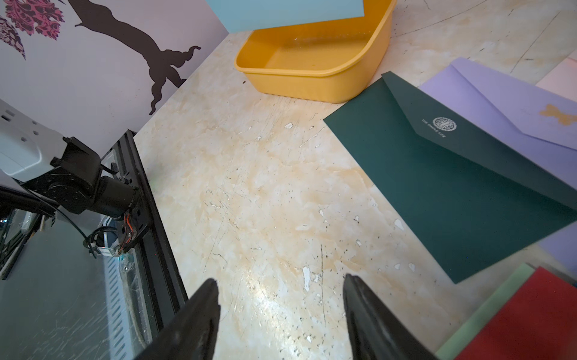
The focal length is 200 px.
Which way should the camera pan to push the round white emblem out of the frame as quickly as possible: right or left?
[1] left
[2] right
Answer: [1]
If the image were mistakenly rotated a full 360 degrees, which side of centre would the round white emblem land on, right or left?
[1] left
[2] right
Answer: [2]
